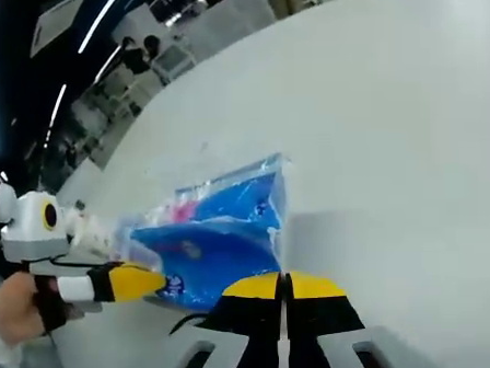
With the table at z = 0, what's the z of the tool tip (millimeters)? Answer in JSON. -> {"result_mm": 41}
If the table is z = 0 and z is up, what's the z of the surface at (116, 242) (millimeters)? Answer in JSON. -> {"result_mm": 22}
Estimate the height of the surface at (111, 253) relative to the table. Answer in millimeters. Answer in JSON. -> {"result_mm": 21}
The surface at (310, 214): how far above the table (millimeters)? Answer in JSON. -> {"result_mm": 0}
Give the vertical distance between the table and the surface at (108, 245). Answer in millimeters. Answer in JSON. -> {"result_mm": 30}
